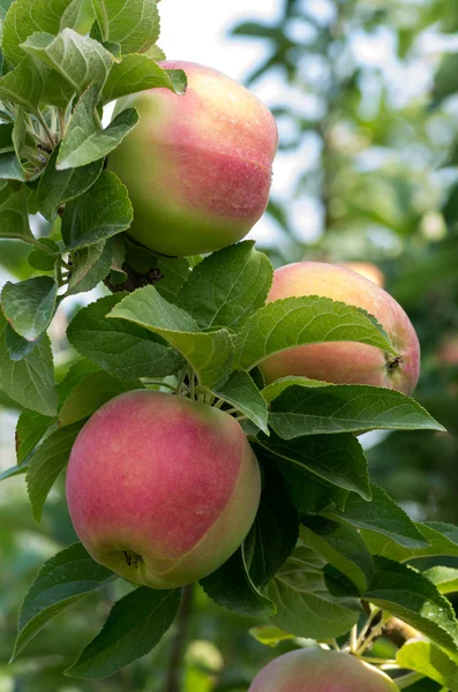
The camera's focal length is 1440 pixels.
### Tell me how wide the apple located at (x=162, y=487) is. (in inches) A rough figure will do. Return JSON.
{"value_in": 3}

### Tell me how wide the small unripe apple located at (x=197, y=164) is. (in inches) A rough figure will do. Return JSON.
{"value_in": 3}

